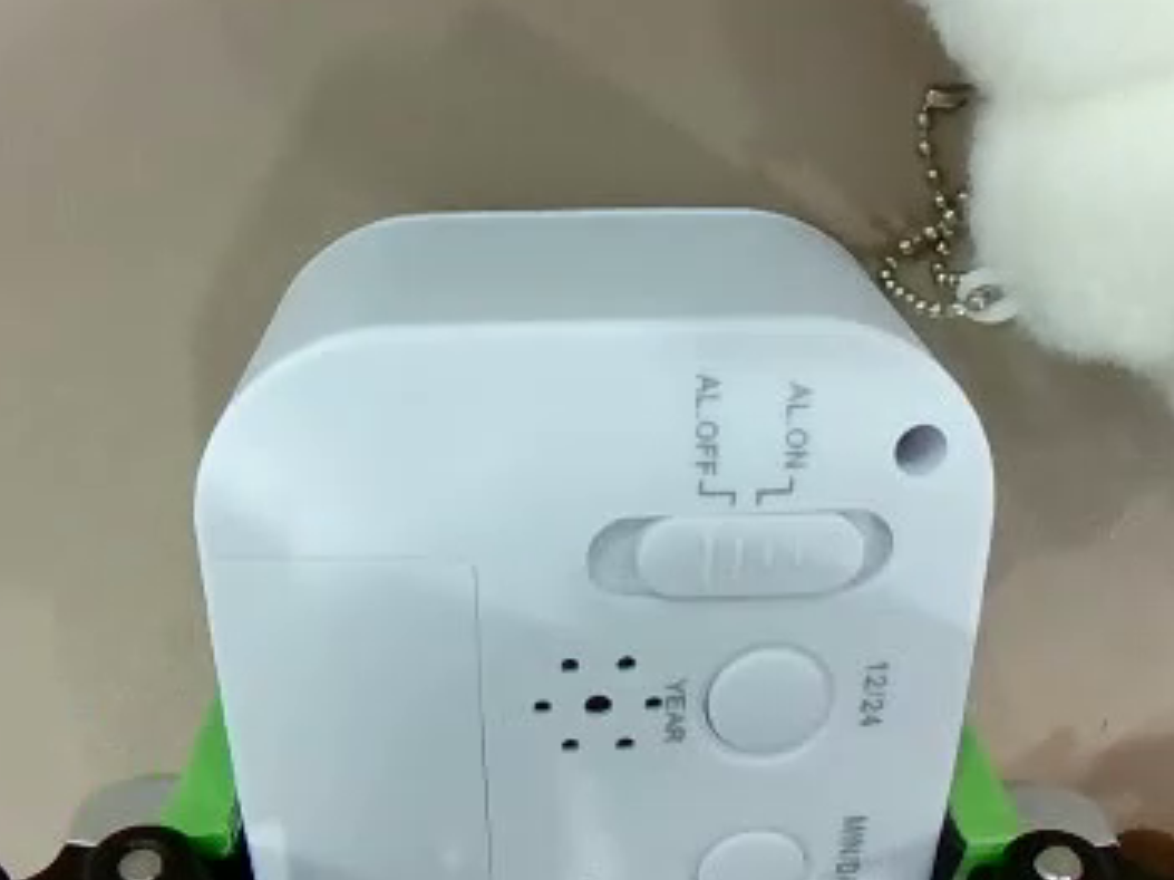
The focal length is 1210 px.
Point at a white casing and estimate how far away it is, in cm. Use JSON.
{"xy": [570, 460], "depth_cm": 9.3}
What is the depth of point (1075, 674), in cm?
16.0
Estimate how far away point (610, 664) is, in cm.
9.8
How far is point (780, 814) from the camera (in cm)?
10.3
